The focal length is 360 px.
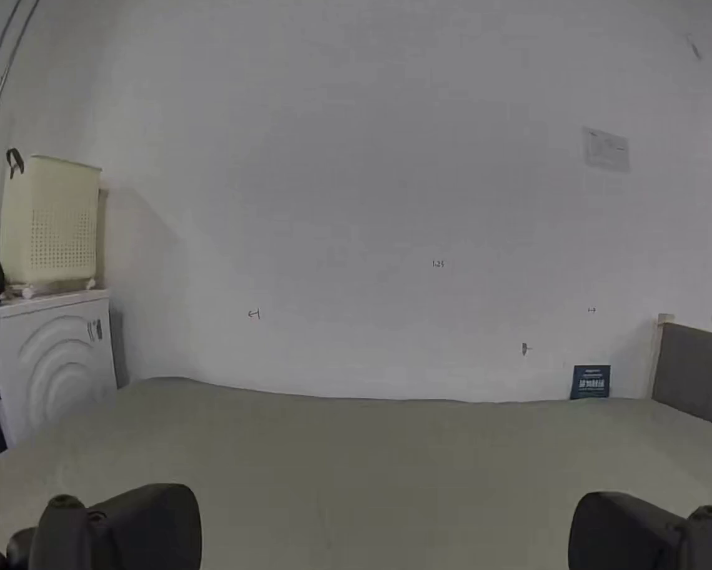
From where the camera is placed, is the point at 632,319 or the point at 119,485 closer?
the point at 119,485

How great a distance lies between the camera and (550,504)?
0.511 metres

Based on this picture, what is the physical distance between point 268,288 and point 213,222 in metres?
0.330

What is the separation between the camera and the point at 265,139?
121.7cm

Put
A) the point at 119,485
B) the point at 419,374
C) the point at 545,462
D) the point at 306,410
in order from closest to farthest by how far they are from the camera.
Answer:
the point at 119,485 → the point at 545,462 → the point at 306,410 → the point at 419,374

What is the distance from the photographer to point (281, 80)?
120.2 cm

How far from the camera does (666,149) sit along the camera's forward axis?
1.081 meters

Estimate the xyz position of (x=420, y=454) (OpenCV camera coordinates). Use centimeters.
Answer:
(14.6, 39.2, 75.0)

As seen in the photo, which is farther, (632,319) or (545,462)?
(632,319)

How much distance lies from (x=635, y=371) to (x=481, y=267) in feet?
2.673

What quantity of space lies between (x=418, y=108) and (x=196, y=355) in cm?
122.8

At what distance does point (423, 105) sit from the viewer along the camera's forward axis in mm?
1168

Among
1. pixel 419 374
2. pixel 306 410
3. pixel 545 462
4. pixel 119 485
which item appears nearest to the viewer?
pixel 119 485

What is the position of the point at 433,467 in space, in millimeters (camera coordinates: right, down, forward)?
(166, 397, 688)

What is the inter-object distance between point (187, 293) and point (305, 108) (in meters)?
0.809

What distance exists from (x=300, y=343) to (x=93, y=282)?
3.011 feet

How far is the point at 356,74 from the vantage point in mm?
1180

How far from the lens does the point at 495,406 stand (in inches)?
41.90

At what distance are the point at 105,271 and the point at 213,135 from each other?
72.7 cm

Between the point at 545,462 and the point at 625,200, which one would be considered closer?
the point at 545,462

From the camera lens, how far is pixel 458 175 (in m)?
1.169

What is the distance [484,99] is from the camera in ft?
3.769

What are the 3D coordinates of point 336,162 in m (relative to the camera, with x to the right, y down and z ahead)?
(-0.071, -0.428, 1.201)
